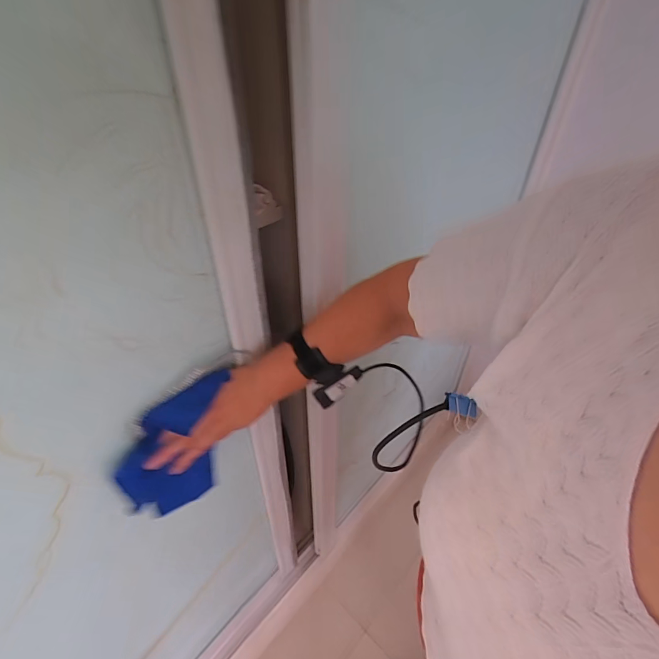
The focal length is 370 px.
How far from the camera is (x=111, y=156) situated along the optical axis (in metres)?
0.304

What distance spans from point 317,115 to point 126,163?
0.560 ft

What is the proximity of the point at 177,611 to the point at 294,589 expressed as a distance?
31.8cm

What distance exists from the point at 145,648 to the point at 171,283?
0.827 meters

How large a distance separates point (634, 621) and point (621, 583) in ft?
0.048

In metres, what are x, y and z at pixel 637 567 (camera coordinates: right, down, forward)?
(0.143, 0.110, 0.172)

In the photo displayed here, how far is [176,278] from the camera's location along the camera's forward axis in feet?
1.281

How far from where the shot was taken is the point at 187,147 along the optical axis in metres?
0.332

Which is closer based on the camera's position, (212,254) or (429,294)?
(429,294)

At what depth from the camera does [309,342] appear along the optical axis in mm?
449

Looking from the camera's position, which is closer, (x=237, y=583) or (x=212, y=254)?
(x=212, y=254)

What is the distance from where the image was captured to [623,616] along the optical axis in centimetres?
17.5

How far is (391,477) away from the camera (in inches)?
41.51

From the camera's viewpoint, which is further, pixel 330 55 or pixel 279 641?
pixel 279 641

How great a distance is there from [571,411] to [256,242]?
13.58 inches

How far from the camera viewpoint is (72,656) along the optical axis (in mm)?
691

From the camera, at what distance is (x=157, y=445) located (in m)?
0.445

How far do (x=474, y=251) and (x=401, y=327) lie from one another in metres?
0.150

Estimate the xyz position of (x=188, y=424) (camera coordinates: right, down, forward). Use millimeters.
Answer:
(-165, 112, 436)

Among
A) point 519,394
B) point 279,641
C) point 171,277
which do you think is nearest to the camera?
point 519,394

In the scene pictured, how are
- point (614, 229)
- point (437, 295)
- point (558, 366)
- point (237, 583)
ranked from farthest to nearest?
1. point (237, 583)
2. point (437, 295)
3. point (558, 366)
4. point (614, 229)

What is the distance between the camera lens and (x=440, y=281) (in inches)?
12.93

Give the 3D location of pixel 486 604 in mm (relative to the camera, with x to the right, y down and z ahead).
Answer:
(97, 170, 231)
